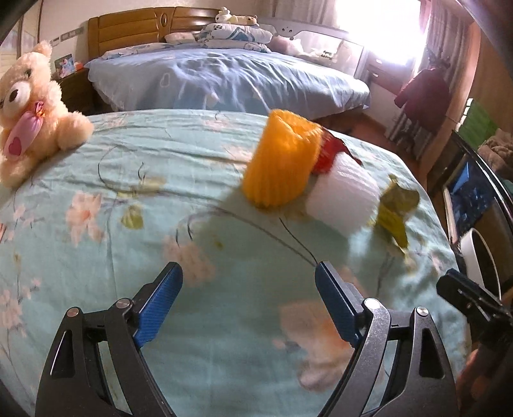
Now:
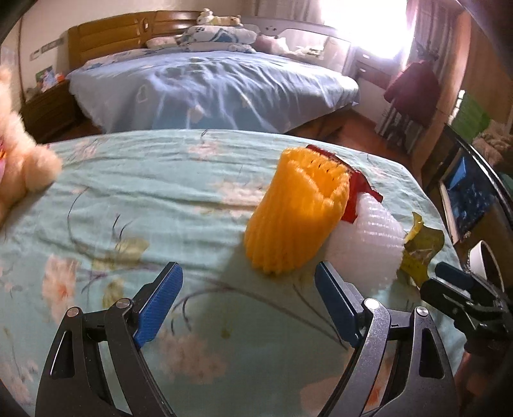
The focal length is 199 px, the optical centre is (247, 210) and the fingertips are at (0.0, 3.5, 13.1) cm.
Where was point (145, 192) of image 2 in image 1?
[167, 149]
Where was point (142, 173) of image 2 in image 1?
[164, 137]
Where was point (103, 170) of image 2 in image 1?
[130, 134]
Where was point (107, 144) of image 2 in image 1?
[134, 117]
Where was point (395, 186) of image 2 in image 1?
[384, 167]
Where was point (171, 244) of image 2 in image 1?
[185, 181]
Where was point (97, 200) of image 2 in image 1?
[125, 154]
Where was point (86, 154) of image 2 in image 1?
[115, 124]
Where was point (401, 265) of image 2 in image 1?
[379, 219]
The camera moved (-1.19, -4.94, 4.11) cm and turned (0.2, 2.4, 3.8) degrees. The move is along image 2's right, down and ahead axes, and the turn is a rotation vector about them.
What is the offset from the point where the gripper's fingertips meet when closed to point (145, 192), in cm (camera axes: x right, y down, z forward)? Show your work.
Same point in image 1: (167, 149)
Lens distortion: too large to triangulate
Estimated depth: about 17.6 cm
Right of the camera: about -9.9 cm
Down from the camera: about -1.8 cm
From the fingertips = (right, down, depth) - fingertips = (-9.9, -1.8, 17.6) - (0.0, 3.5, 13.1) = (-9.9, -5.3, 4.5) cm
Between the fingers? no
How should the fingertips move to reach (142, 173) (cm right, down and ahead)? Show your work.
Same point in image 1: (164, 137)
Lens distortion: too large to triangulate
Estimated depth: about 19.3 cm
Right of the camera: about -11.5 cm
Down from the camera: about -4.1 cm
From the fingertips = (right, down, depth) - fingertips = (-11.5, -4.1, 19.3) - (0.0, 3.5, 13.1) = (-11.5, -7.6, 6.2) cm
Between the fingers? no
